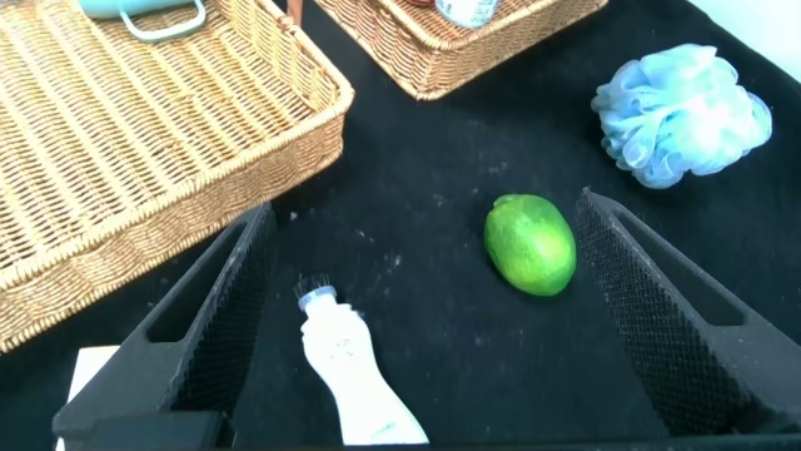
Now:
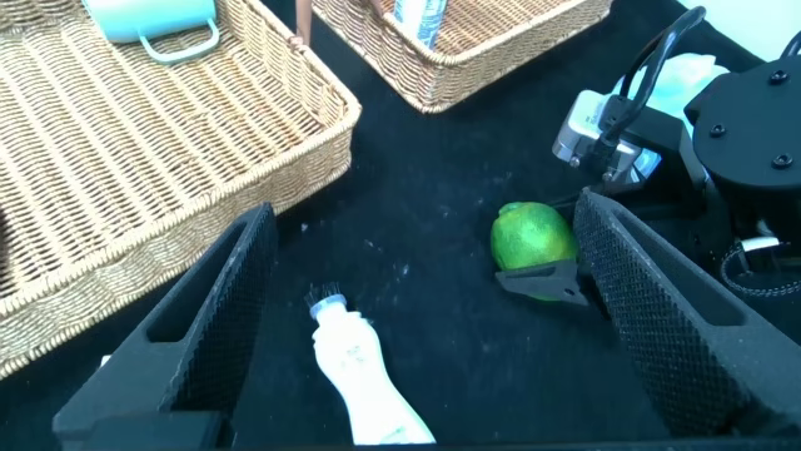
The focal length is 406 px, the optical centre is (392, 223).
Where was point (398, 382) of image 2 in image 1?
[389, 376]
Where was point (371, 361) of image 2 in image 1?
[361, 354]
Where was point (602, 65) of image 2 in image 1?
[601, 54]
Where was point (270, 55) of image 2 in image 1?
[259, 36]
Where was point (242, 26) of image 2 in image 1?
[229, 5]
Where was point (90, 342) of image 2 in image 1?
[66, 333]
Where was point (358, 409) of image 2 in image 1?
[348, 403]
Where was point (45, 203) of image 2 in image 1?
[18, 187]
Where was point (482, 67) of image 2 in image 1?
[479, 53]
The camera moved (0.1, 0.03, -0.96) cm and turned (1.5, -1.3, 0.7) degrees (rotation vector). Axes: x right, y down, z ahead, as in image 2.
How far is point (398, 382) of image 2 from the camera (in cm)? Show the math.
In image 1: (389, 376)
Lens distortion: small
With the camera's turn undone = (389, 376) rotated by (-1.5, 1.3, -0.7) degrees = (400, 388)
Disparity in y = 388 − 382 = 6 px, too small to triangulate
Estimated depth ≈ 28.8 cm
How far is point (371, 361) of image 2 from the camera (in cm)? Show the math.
In image 1: (361, 354)
Lens distortion: small
With the camera's turn undone = (361, 354) rotated by (-1.5, 1.3, -0.7) degrees = (372, 366)
Disparity in y = 366 − 361 = 5 px, too small to triangulate
Estimated depth ≈ 26.2 cm
